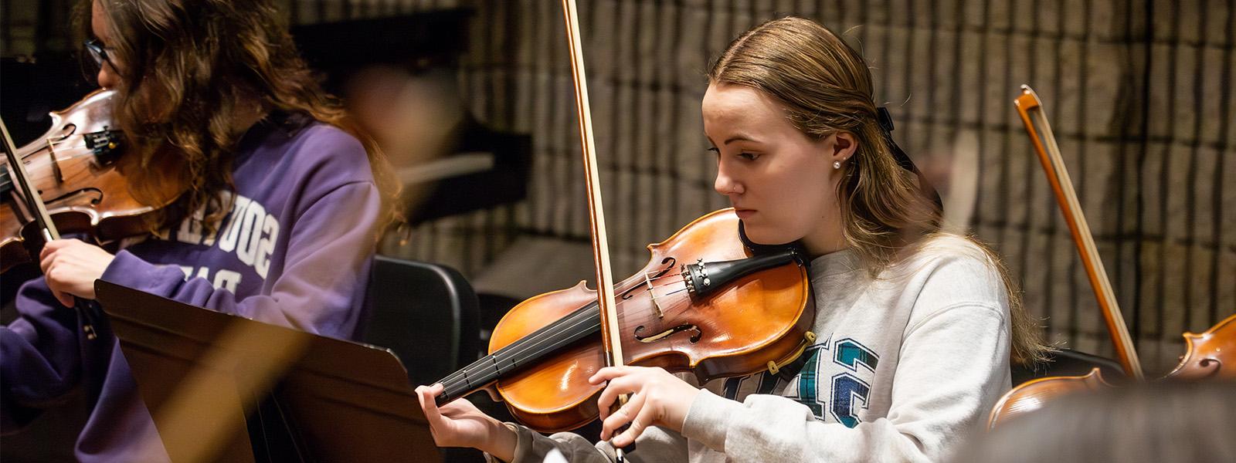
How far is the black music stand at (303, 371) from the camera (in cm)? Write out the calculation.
Edge pixels: (97, 282), (441, 462)
True span ≈ 39.0 cm
Span in the image = √((441 − 97)² + (462 − 282)²) = 388 px
Focal length ≈ 4510 px
Depth = focal length × true span / span in the image = 4510 × 39.0 / 388 = 453.3 cm
